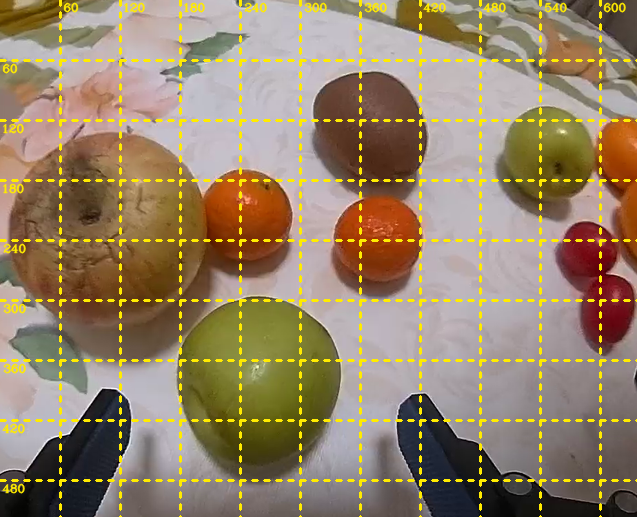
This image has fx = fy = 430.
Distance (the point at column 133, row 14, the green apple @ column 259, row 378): 0.316 metres
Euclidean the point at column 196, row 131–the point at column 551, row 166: 0.190 metres
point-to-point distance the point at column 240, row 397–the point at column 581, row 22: 1.373 metres
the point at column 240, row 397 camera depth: 0.105 metres
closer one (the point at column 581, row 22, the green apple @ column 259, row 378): the green apple @ column 259, row 378
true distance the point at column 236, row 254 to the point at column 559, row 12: 1.274 metres
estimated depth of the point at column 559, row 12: 0.921 metres
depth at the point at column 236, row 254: 0.164 metres
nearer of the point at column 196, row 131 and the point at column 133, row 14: the point at column 196, row 131
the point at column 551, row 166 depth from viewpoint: 0.195 metres
